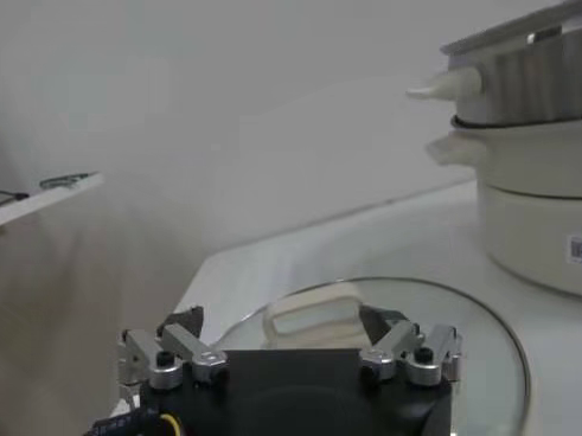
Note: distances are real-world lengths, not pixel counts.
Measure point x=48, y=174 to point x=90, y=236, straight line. 14.3 centimetres.
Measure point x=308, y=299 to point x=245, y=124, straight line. 43.1 centimetres.
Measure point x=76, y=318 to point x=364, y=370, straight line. 84.0 centimetres.
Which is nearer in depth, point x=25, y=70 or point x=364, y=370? Point x=364, y=370.
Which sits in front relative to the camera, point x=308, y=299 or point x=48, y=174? Point x=308, y=299.
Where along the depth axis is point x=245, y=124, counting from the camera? 67.4 centimetres.
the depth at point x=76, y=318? 81.4 centimetres.
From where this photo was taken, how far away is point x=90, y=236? 75.5 centimetres.
